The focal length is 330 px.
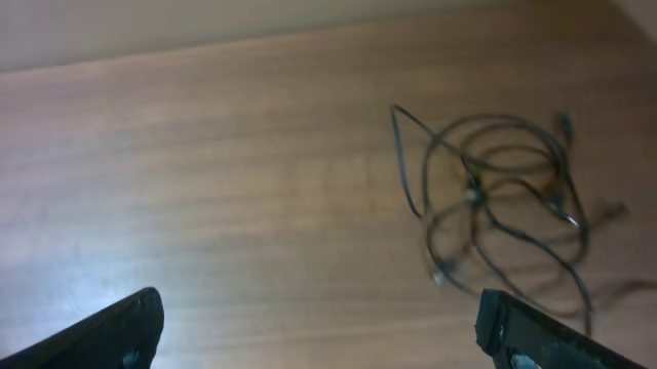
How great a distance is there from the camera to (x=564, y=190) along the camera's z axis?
0.408 metres

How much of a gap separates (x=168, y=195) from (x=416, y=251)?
32.8 centimetres

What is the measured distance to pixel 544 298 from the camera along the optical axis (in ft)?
1.134

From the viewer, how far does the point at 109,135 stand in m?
0.514

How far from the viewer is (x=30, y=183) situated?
0.476m

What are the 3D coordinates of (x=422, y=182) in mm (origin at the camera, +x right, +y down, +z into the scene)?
(125, -1, 428)

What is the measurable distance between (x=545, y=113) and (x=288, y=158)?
372 millimetres

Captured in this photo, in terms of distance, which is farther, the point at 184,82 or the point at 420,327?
the point at 184,82

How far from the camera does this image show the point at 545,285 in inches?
13.87

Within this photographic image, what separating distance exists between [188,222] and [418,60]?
1.423 feet

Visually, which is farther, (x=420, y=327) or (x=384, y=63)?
(x=384, y=63)

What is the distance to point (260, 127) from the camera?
1.632 feet

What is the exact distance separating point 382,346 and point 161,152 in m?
0.396

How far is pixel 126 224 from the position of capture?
1.404ft

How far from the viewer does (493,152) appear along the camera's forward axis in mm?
445

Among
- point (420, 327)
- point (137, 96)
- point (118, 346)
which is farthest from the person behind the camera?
point (137, 96)

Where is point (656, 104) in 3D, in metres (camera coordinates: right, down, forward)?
(0.467, -0.112, 0.467)
